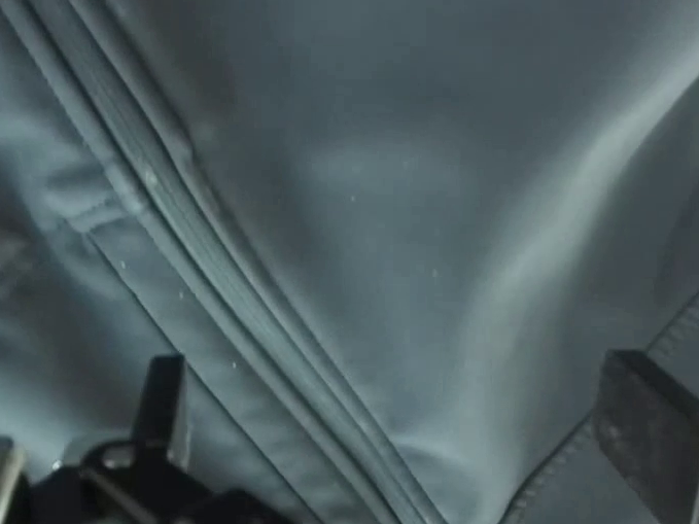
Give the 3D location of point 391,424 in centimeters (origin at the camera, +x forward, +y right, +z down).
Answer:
(26.0, 1.4, 5.6)

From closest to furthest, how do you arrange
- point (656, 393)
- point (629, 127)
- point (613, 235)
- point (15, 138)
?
point (656, 393) < point (15, 138) < point (629, 127) < point (613, 235)

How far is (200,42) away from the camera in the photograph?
199 mm

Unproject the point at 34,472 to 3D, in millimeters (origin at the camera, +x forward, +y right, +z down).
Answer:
(221, -97, 65)

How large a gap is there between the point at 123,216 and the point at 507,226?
0.115 m

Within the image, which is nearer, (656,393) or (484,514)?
(656,393)

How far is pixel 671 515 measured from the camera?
0.139m

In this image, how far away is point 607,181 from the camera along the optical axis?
240 millimetres

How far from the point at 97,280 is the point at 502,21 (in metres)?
0.133

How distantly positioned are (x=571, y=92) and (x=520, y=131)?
0.65 inches

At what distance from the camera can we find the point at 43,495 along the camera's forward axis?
0.105m

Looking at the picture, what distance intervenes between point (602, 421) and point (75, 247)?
0.142 m

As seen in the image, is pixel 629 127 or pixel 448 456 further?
pixel 448 456

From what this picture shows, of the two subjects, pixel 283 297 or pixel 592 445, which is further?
pixel 592 445

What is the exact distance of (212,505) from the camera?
0.302 feet

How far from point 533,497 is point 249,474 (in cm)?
10.9

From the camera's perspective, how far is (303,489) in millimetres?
263

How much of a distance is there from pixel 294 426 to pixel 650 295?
5.00 inches

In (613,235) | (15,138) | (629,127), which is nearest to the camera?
(15,138)

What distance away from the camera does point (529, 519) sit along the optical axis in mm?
290

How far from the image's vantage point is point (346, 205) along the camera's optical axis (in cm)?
22.4

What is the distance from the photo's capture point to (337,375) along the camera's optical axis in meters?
0.248

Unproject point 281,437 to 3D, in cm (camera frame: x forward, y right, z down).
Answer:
(25.3, -2.3, 5.9)
